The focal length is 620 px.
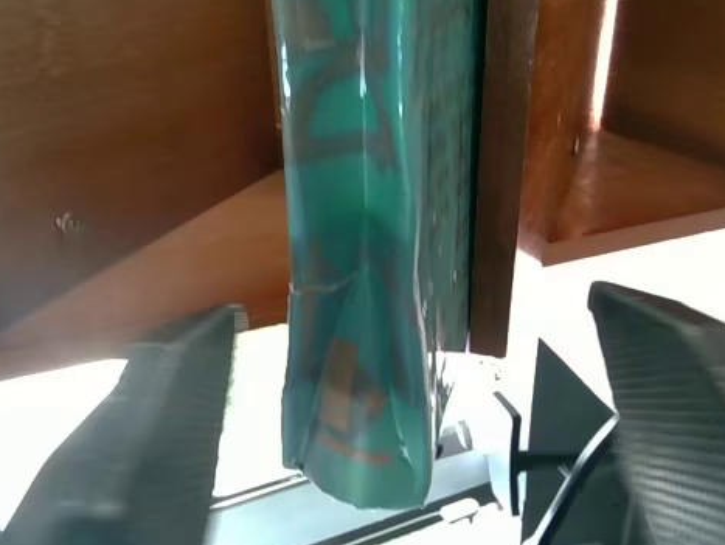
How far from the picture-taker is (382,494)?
0.315ft

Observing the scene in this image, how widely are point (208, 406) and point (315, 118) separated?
0.04m

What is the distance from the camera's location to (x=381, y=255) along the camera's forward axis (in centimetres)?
8.2

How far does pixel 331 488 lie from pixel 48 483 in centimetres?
4.7

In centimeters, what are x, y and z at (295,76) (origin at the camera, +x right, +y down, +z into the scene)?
(-0.8, -2.4, 7.7)

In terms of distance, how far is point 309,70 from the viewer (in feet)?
0.25

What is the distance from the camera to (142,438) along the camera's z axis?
2.65 inches

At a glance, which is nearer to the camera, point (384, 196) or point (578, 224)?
point (384, 196)

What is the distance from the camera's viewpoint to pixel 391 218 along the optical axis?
0.263 ft

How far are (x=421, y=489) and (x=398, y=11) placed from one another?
0.226 ft

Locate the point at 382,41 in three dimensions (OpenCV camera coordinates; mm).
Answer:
(2, -28, 74)

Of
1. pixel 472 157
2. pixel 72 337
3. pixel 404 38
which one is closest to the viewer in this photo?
pixel 404 38

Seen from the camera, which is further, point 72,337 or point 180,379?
point 72,337

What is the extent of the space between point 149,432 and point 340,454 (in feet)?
0.12

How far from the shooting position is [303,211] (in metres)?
0.08

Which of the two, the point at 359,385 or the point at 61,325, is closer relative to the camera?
the point at 359,385

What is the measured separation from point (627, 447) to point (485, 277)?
0.05 metres

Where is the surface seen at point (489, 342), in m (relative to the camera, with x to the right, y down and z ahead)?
(0.028, 0.016, 0.136)

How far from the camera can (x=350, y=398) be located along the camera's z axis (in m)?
0.09

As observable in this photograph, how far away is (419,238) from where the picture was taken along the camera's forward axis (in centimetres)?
8.2

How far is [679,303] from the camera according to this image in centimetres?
9.0

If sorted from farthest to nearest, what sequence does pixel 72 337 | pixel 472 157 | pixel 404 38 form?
pixel 72 337 > pixel 472 157 > pixel 404 38
